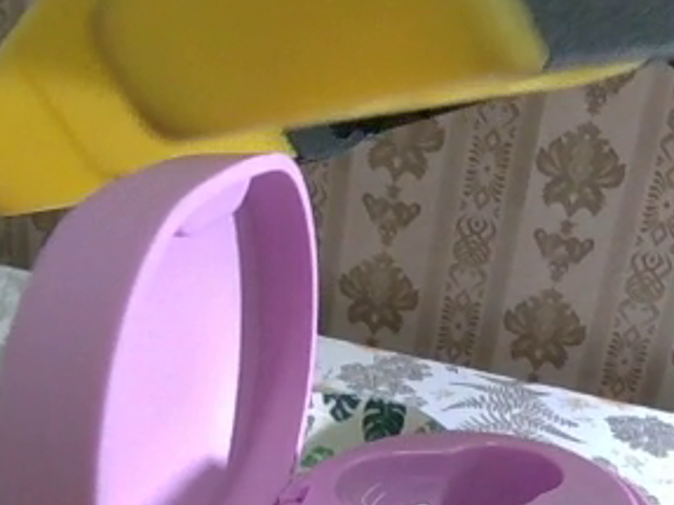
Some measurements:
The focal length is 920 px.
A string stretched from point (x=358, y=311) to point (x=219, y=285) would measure 686 mm.
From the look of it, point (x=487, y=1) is 84 mm from the camera.
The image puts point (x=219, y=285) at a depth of 98 mm.
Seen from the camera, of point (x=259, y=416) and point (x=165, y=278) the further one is point (x=259, y=416).
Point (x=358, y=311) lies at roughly 781 mm from the camera.
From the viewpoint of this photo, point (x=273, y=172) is 92 mm away.
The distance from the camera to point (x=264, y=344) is 107 mm.
